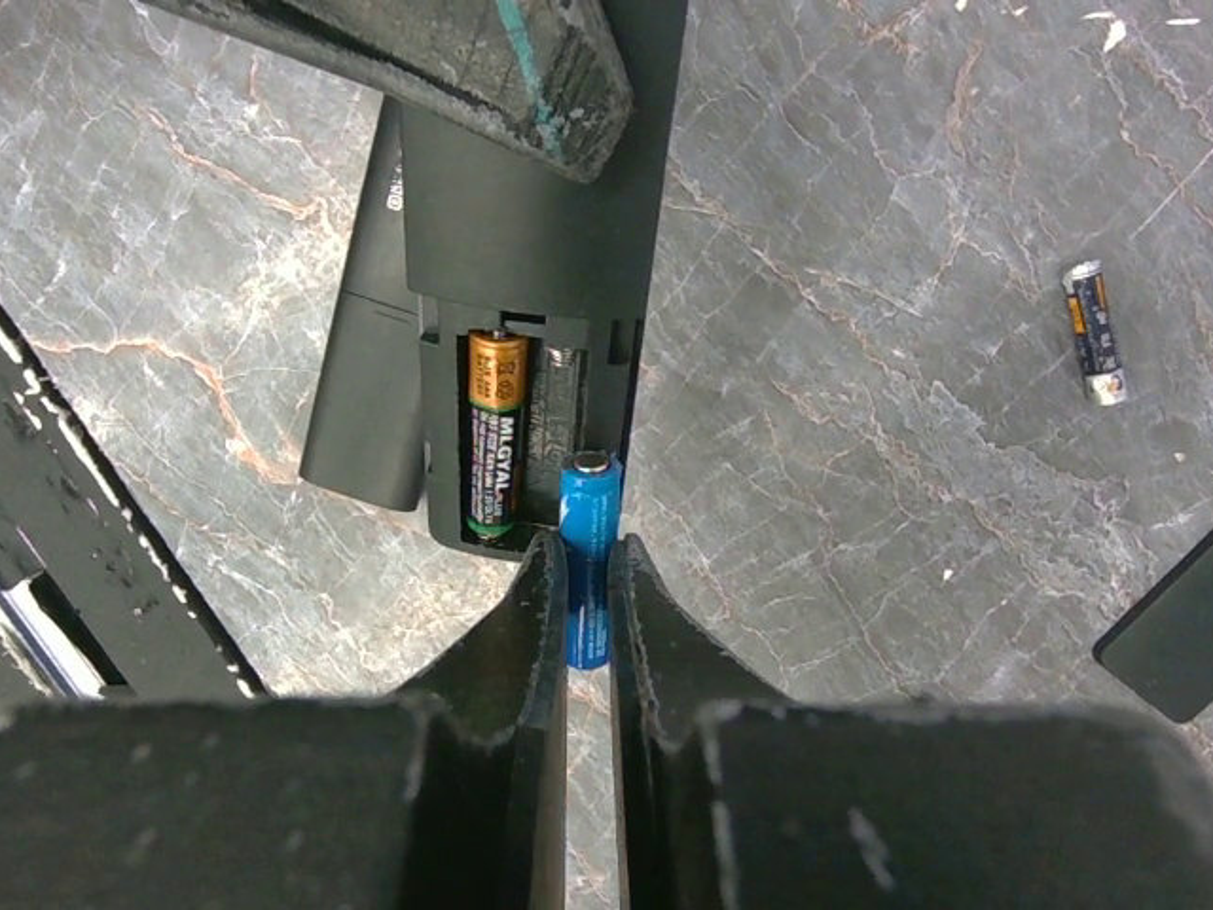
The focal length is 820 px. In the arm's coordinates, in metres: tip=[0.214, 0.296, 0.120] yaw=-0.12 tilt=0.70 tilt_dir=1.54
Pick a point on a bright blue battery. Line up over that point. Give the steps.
Bright blue battery: at (588, 522)
Where the gripper would land: (623, 444)
Error right in the picture ≈ 0.001 m
Error up in the picture ≈ 0.009 m (measured in the arm's xy plane; from this camera angle, the point appears below the landing spot)
Picture right, in the arm's axes = (cos(yaw), sin(yaw)) = (cos(-0.12), sin(-0.12)) = (0.993, -0.120)
Picture up, in the arm's axes = (-sin(yaw), cos(yaw)) = (0.120, 0.993)
Move = error right × picture right + error up × picture up = 0.001 × (0.993, -0.120) + 0.009 × (0.120, 0.993) = (0.002, 0.009) m
Goal = tip + move = (0.214, 0.296) + (0.002, 0.009) = (0.216, 0.305) m
Distance to move = √(0.002² + 0.009²) = 0.009 m
Lined up already (within 0.02 m)? 0.009 < 0.02, so yes
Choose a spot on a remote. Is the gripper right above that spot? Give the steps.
Remote: at (531, 228)
Where the gripper would land: (623, 444)
Error right in the picture ≈ -0.007 m
Error up in the picture ≈ 0.055 m
Picture right, in the arm's axes = (cos(yaw), sin(yaw)) = (cos(-0.12), sin(-0.12)) = (0.993, -0.120)
Picture up, in the arm's axes = (-sin(yaw), cos(yaw)) = (0.120, 0.993)
Move = error right × picture right + error up × picture up = -0.007 × (0.993, -0.120) + 0.055 × (0.120, 0.993) = (0.000, 0.055) m
Goal = tip + move = (0.214, 0.296) + (0.000, 0.055) = (0.214, 0.351) m
Distance to move = √(0.000² + 0.055²) = 0.055 m
Lined up (within 0.02 m)? 0.055 ≥ 0.02, so no
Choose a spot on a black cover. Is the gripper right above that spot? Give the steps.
Black cover: at (1206, 622)
Where the gripper would land: (623, 444)
Error right in the picture ≈ 0.180 m
Error up in the picture ≈ -0.052 m
Picture right, in the arm's axes = (cos(yaw), sin(yaw)) = (cos(-0.12), sin(-0.12)) = (0.993, -0.120)
Picture up, in the arm's axes = (-sin(yaw), cos(yaw)) = (0.120, 0.993)
Move = error right × picture right + error up × picture up = 0.180 × (0.993, -0.120) + (-0.052) × (0.120, 0.993) = (0.172, -0.073) m
Goal = tip + move = (0.214, 0.296) + (0.172, -0.073) = (0.386, 0.223) m
Distance to move = √(0.172² + (-0.073)²) = 0.187 m
Lined up (within 0.02 m)? 0.187 ≥ 0.02, so no
